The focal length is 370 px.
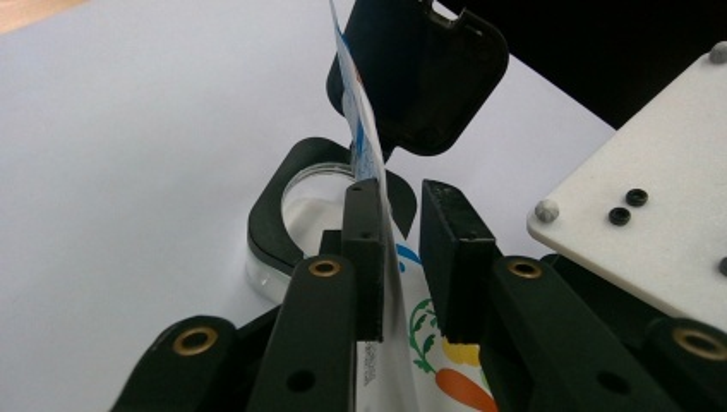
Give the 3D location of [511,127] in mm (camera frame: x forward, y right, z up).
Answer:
(376, 150, 79)

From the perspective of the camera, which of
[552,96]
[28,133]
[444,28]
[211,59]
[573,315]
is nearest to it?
[573,315]

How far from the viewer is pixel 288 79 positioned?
321 millimetres

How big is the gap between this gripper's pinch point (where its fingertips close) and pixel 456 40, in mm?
93

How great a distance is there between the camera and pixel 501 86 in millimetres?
401

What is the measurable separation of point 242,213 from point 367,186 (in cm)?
16.9

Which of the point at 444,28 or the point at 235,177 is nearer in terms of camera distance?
the point at 444,28

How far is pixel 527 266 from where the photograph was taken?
74mm

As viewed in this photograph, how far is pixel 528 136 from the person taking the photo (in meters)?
0.377

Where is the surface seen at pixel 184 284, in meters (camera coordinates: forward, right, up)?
(0.224, -0.109, -0.047)

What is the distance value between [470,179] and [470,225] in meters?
0.255

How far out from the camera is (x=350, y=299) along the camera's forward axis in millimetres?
65

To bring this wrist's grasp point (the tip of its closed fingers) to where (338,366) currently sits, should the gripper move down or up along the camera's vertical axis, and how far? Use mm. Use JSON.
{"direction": "down", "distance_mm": 20}

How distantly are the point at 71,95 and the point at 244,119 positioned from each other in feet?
0.381

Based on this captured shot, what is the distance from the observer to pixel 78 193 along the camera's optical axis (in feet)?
0.756

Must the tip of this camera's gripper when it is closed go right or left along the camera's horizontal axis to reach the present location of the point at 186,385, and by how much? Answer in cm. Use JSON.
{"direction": "left", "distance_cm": 3.4}

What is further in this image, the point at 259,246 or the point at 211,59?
the point at 211,59

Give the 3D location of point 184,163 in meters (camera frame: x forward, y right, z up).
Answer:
(0.259, -0.125, 0.030)

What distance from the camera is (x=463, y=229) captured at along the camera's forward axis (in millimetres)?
83

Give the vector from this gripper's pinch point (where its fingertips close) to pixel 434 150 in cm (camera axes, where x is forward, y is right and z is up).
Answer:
(8.4, 2.7, 3.1)

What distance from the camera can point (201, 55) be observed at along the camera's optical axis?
305mm

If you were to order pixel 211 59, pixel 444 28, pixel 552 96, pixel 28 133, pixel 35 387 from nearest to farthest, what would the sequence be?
pixel 444 28
pixel 35 387
pixel 28 133
pixel 211 59
pixel 552 96

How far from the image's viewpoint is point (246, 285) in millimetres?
235

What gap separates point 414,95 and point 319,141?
55 mm

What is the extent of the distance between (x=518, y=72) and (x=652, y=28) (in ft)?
1.115

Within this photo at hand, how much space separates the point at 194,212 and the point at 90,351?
9.5 cm

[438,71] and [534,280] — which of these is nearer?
[534,280]
